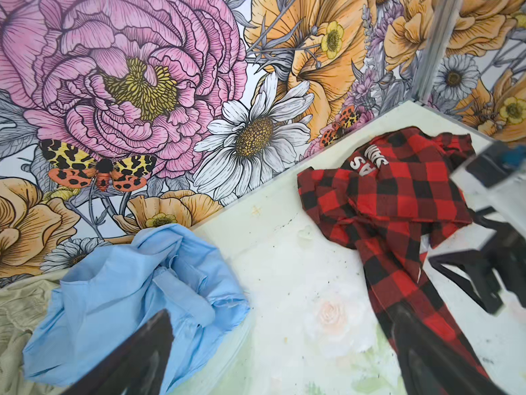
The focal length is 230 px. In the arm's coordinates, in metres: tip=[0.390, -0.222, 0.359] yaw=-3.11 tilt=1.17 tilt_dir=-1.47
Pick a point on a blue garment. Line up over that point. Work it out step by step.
Blue garment: at (168, 271)
Going straight down, the gripper lands at: (320, 379)
Gap right in the image ≈ -0.254 m
Gap up in the image ≈ 0.145 m
Image right, in the arm's axes = (cos(yaw), sin(yaw)) = (cos(-3.11), sin(-3.11)) = (-1.000, -0.032)
Image up, in the arm's axes = (-sin(yaw), cos(yaw)) = (0.032, -1.000)
Move = gap right × image right + gap up × image up = -0.254 × (-1.000, -0.032) + 0.145 × (0.032, -1.000) = (0.259, -0.137) m
Goal = tip + move = (0.390, -0.222) + (0.259, -0.137) = (0.649, -0.359) m
Distance to move = √(0.259² + (-0.137)²) = 0.293 m
Lined up before moving (within 0.02 m)? 0.293 ≥ 0.02, so no
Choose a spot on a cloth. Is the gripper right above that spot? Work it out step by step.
Cloth: at (387, 199)
Going straight down, the gripper lands at: (320, 379)
Gap right in the image ≈ 0.160 m
Gap up in the image ≈ 0.253 m
Image right, in the arm's axes = (cos(yaw), sin(yaw)) = (cos(-3.11), sin(-3.11)) = (-1.000, -0.032)
Image up, in the arm's axes = (-sin(yaw), cos(yaw)) = (0.032, -1.000)
Move = gap right × image right + gap up × image up = 0.160 × (-1.000, -0.032) + 0.253 × (0.032, -1.000) = (-0.152, -0.258) m
Goal = tip + move = (0.390, -0.222) + (-0.152, -0.258) = (0.238, -0.480) m
Distance to move = √((-0.152)² + (-0.258)²) = 0.299 m
Lined up (within 0.02 m)? 0.299 ≥ 0.02, so no
